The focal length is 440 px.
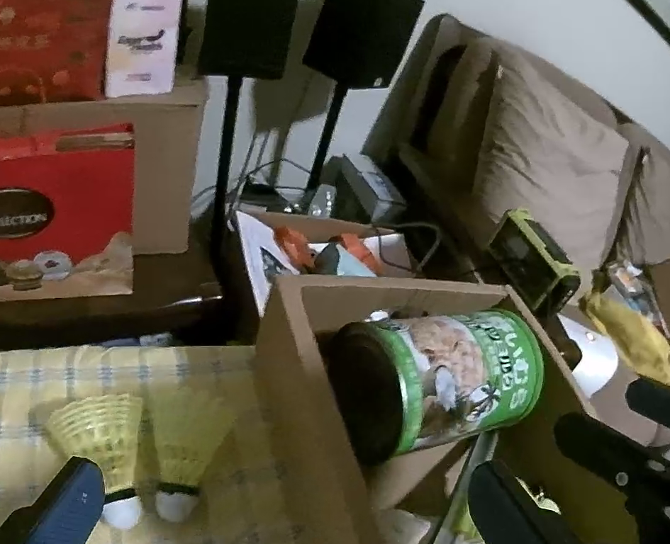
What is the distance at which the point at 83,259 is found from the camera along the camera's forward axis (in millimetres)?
523

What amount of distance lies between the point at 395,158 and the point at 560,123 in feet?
1.35

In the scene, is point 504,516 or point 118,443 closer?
point 504,516

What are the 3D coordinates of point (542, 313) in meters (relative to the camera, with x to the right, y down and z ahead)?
(0.304, 0.051, 0.590)

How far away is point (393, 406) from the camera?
0.841 ft

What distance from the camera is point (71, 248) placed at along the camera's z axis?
50.2 cm

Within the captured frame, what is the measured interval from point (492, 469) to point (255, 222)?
66.0cm

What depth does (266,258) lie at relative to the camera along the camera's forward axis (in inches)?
26.52

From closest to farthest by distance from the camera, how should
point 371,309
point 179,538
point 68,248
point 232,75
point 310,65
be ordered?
point 179,538 → point 371,309 → point 68,248 → point 232,75 → point 310,65

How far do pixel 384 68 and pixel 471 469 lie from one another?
76.8 centimetres

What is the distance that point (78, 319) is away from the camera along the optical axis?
21.22 inches

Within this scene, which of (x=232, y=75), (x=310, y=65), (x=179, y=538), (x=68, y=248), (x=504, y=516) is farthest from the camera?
(x=310, y=65)

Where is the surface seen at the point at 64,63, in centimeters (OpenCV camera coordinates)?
(-32.7, -28.3, 43.6)

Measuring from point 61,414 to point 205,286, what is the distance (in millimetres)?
439

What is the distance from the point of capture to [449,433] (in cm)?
27.1

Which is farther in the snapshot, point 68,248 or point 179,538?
point 68,248

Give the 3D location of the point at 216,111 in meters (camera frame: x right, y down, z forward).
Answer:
(-0.256, -0.371, 0.925)

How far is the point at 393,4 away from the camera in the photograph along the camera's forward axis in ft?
2.32

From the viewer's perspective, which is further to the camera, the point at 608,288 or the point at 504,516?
the point at 608,288

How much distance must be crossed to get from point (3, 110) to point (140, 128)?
0.641 ft

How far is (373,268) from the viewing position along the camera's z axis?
78.2 cm

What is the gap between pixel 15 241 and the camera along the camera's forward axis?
45.2 centimetres

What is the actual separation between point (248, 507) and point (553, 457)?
0.25 m
